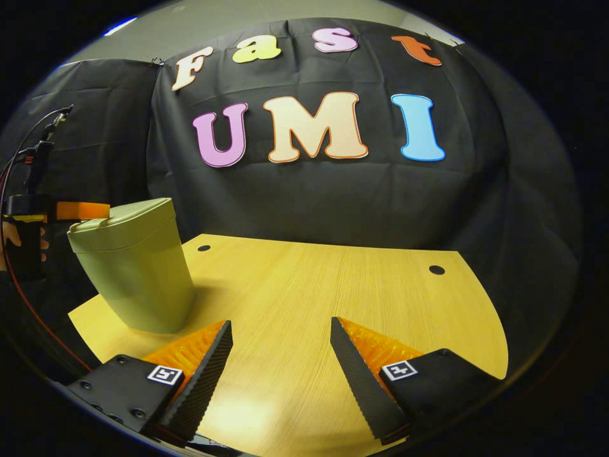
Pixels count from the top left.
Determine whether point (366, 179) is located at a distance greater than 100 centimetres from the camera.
No
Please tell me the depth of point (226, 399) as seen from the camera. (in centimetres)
It's about 18.8 centimetres away.
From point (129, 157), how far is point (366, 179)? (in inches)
44.0 inches
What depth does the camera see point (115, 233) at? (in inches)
It's roughly 8.5 inches from the lens.
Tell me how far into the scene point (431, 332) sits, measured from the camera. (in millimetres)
Roughly 306 millimetres from the viewpoint.
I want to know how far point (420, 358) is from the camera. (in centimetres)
About 7.2 centimetres from the camera.
